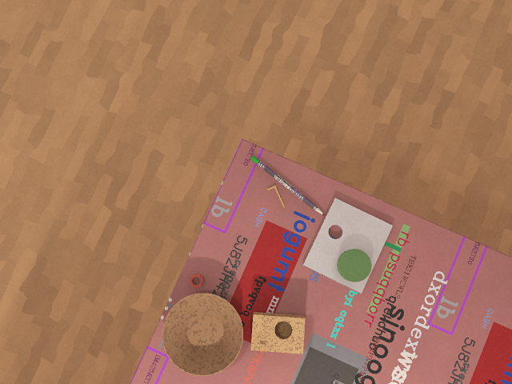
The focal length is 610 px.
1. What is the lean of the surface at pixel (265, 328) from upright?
90°
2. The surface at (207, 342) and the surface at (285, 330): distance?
12.1 centimetres
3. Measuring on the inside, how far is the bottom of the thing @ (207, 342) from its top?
4.1 centimetres
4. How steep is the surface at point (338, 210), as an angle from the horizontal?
0°
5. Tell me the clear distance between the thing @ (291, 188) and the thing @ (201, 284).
18.8 centimetres
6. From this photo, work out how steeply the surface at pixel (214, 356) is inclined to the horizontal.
53°
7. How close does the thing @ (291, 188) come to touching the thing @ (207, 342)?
19.4 centimetres
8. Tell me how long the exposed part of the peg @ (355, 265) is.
2.0 centimetres
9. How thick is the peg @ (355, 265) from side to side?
4.9 centimetres
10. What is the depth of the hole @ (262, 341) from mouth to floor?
0.4 centimetres
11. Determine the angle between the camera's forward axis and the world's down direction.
7°
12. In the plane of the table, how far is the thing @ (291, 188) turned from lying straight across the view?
39°
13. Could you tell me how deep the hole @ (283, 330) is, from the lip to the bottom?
2.3 centimetres
